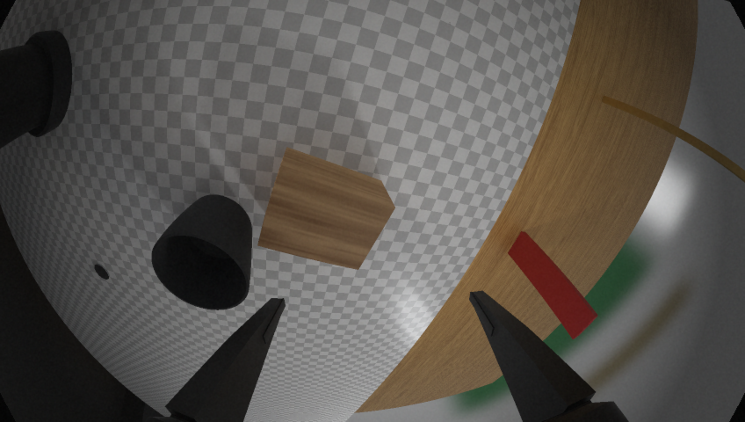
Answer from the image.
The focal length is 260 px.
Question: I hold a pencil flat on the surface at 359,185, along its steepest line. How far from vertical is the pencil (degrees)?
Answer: 0

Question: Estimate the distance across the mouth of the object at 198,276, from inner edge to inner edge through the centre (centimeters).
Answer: 6.6

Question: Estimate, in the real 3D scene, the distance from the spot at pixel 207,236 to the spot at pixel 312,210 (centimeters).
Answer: 6.3

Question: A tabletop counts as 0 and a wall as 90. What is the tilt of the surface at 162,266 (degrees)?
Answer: 86

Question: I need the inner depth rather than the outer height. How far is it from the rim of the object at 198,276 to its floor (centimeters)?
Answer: 4.8

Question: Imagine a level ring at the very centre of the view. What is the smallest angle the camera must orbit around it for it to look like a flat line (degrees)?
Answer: 55

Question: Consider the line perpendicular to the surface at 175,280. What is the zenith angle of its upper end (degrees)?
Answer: 86

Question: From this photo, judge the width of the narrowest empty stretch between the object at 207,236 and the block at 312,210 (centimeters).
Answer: 0.8

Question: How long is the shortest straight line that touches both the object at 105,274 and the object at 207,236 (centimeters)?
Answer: 15.3

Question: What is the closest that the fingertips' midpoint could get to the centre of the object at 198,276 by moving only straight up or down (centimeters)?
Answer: 11.1

